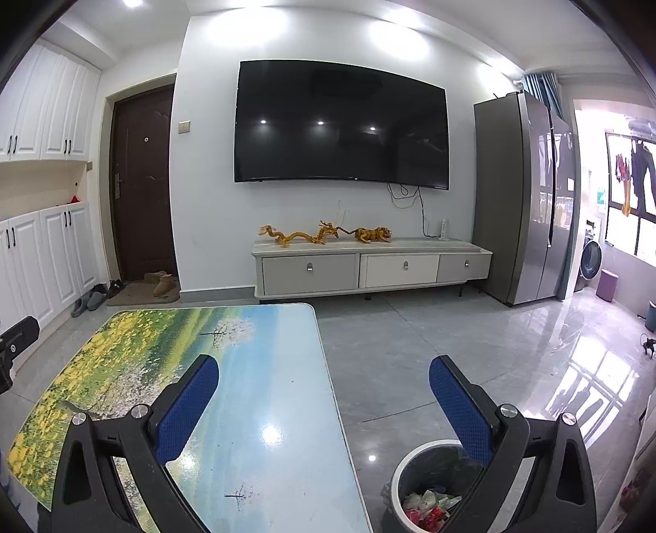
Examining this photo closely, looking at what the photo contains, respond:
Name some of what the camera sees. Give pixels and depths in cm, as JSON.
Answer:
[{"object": "round bin", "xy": [426, 484], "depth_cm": 45.3}, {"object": "grey fridge", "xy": [520, 197], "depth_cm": 136.4}]

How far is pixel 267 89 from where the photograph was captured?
121.8cm

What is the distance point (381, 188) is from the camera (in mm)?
1685

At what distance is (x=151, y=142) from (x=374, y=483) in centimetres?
283.8

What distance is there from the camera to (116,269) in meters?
1.918

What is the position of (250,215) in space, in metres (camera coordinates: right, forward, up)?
(-0.485, 1.570, 0.463)

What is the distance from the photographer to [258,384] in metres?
0.365

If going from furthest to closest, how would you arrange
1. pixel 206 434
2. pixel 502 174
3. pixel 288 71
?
pixel 502 174
pixel 288 71
pixel 206 434

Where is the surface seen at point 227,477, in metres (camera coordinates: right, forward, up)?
(-0.109, 0.209, -0.216)

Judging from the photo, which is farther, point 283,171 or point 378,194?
point 378,194

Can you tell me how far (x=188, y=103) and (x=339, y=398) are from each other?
6.420ft

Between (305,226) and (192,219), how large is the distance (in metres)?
0.779

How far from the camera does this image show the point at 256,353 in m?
0.441

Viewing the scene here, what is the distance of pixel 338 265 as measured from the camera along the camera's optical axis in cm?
151.3

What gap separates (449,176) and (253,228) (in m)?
1.592

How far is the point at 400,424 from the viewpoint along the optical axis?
78.1cm

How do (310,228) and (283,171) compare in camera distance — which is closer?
(283,171)

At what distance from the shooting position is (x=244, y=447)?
25.4cm
